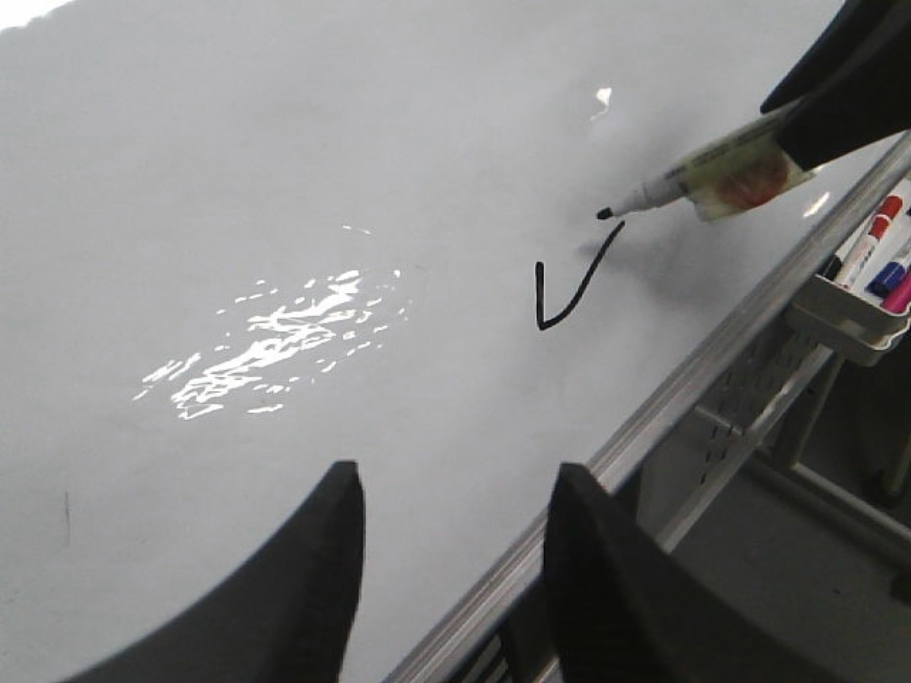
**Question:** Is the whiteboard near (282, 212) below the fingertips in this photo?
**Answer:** No.

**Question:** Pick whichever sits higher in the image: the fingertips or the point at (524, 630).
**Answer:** In the image, the fingertips appear higher than the point at (524, 630).

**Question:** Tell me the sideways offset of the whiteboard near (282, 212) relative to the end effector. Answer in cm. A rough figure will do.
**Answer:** It comes to 6 cm left.

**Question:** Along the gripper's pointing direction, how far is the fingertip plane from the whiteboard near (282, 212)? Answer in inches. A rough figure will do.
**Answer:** About 7 in along the axis.

